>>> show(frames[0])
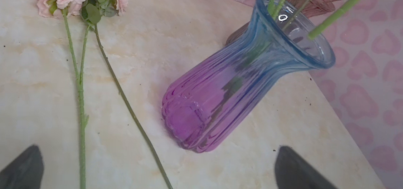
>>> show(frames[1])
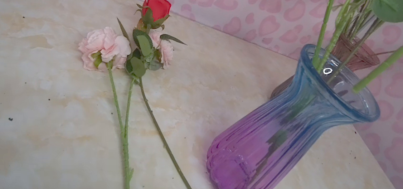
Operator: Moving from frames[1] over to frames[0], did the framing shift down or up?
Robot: down
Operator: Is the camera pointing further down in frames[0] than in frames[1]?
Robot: yes
